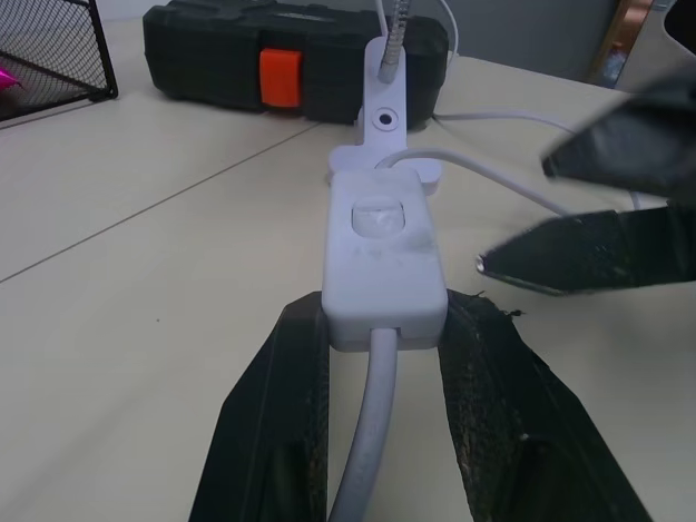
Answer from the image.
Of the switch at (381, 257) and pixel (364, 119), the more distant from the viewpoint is pixel (364, 119).
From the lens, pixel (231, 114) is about 0.36 m away.
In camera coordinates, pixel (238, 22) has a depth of 0.33 m.
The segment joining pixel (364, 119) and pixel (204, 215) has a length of 0.12 m.
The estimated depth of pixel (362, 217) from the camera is 0.10 m.
